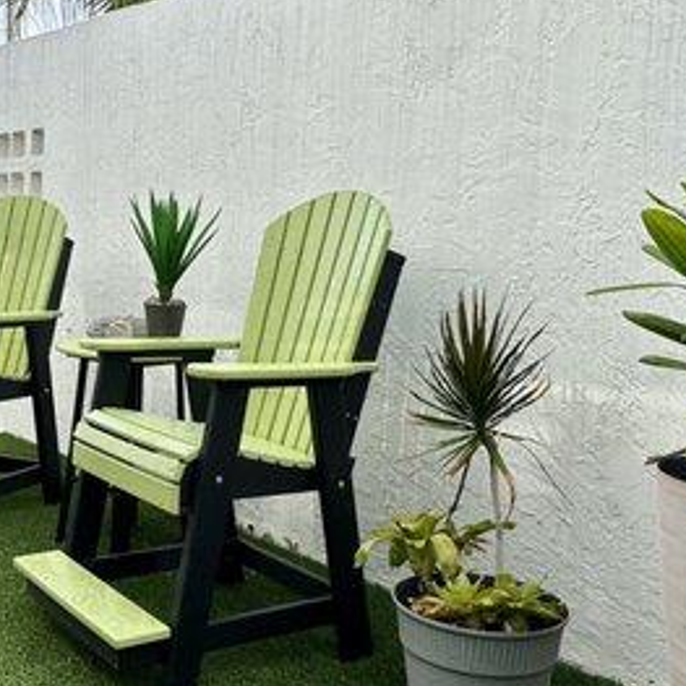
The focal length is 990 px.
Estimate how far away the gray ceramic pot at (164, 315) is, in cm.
321.5
